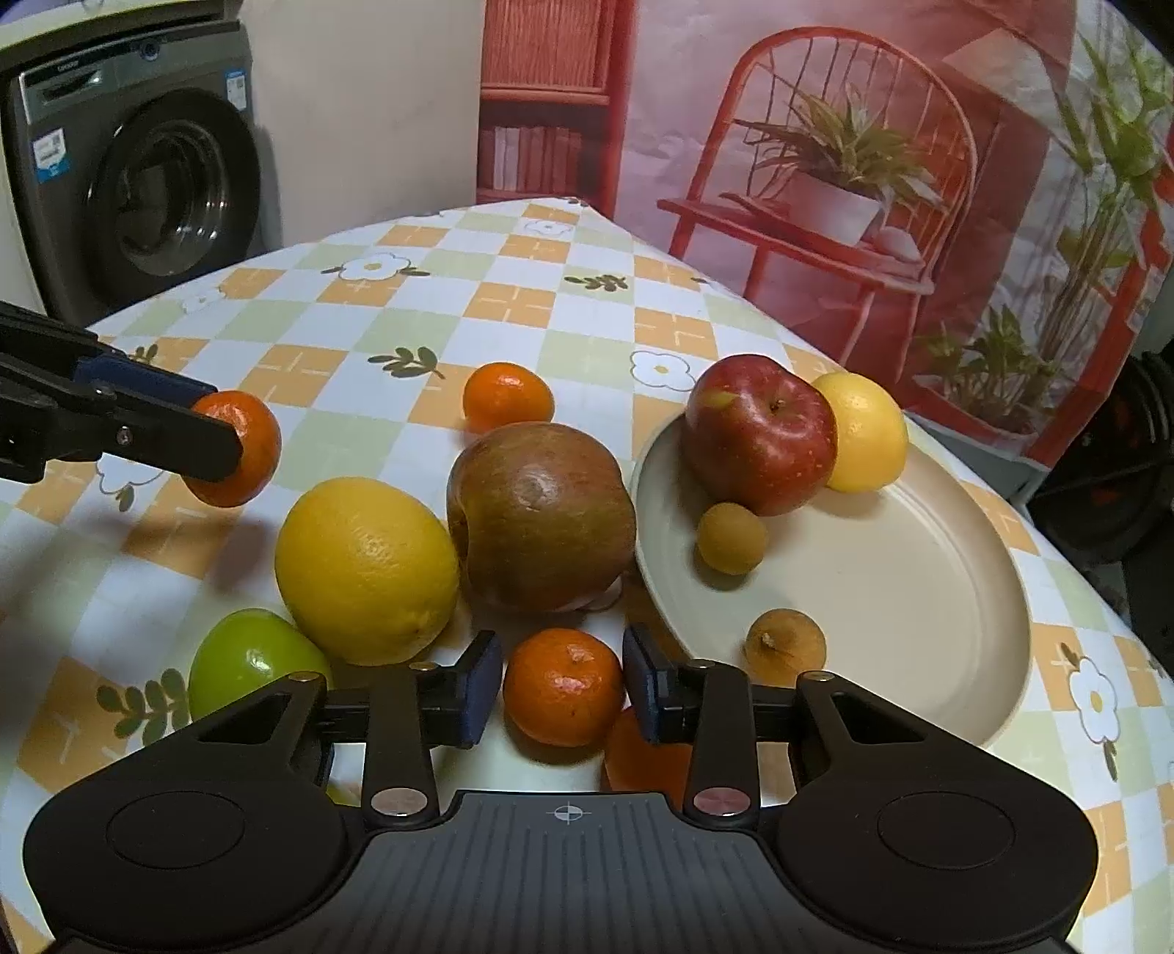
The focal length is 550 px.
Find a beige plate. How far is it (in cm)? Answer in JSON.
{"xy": [907, 577], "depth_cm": 21.8}
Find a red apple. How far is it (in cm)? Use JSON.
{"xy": [760, 432], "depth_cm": 19.5}
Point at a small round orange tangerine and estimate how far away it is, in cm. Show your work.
Position in the image: (503, 392)
Edges: (462, 401), (548, 387)
Apparent size = √((548 − 462)² + (401 − 387)²) = 87 px
Real size ≈ 4.0 cm
Depth = focal length × real size ÷ apparent size = 550 × 4.0 ÷ 87 = 25.3 cm
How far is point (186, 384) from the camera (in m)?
0.163
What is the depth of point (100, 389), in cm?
10.6
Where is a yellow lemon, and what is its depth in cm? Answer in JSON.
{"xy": [365, 564], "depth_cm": 14.5}
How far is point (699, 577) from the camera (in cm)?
20.9
